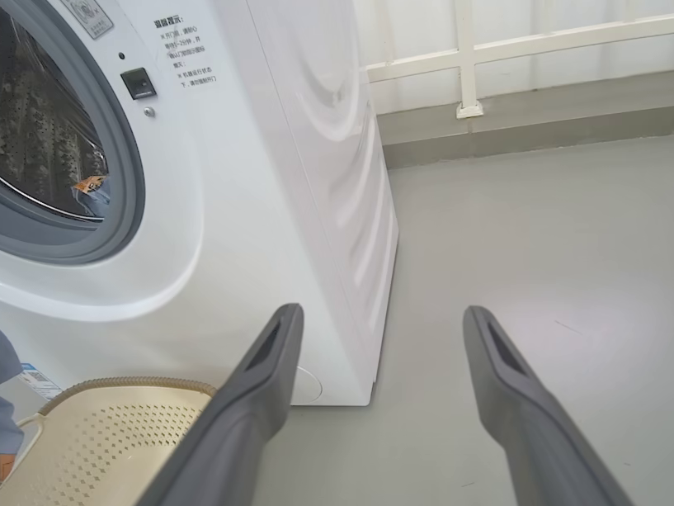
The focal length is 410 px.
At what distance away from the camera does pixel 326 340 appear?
1.472ft

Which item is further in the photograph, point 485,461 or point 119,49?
point 485,461

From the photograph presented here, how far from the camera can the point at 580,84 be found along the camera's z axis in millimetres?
1045

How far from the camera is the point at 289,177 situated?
35.0 cm

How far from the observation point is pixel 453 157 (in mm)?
1017

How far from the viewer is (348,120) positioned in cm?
52.3

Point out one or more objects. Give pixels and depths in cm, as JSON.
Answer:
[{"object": "white railing", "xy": [462, 36], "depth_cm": 92.9}]

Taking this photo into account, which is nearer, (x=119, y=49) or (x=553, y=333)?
(x=119, y=49)

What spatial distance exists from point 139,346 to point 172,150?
0.29 metres

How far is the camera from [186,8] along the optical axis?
0.27m

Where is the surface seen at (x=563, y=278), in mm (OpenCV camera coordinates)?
(368, 41, 622)

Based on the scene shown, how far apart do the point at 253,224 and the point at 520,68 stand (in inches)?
39.60

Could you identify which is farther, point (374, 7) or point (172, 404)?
point (374, 7)

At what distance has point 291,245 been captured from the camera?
0.37 meters

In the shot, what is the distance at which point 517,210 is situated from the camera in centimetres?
80.0

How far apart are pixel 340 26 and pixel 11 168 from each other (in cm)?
45.8

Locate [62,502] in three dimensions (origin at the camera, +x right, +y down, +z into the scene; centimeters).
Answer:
(-35.3, 32.0, 53.1)

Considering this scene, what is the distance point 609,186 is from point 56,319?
3.186ft
